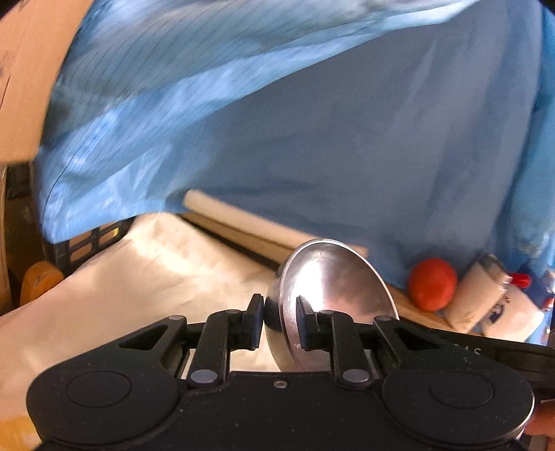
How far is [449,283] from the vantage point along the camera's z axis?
285 mm

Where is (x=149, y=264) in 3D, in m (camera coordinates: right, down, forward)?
(-0.151, 0.029, 0.272)

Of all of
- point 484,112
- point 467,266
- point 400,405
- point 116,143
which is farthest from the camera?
point 467,266

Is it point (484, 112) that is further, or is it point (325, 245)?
point (484, 112)

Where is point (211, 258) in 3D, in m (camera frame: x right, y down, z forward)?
(-0.085, 0.024, 0.312)

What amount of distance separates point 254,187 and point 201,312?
6.22 inches

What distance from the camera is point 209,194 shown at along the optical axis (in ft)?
0.97

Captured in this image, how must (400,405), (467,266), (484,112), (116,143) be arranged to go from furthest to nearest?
(467,266), (484,112), (116,143), (400,405)

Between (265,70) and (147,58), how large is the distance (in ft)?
0.33

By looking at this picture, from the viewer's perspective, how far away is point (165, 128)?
0.543ft

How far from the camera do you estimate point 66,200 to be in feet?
0.51

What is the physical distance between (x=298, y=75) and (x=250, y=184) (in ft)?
0.46

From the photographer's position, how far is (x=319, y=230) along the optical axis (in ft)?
1.11

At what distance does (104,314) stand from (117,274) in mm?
54

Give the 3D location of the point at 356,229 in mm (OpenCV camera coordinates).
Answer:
(102, -14, 339)

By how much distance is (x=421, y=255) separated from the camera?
0.32 metres

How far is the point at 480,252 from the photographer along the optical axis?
0.28 metres

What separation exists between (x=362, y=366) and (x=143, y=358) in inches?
2.46

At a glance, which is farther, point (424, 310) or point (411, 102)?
point (424, 310)

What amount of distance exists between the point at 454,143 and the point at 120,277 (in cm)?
42.0

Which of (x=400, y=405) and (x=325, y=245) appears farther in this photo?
(x=325, y=245)

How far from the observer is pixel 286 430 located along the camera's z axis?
1.68 inches

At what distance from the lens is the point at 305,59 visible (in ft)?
0.57
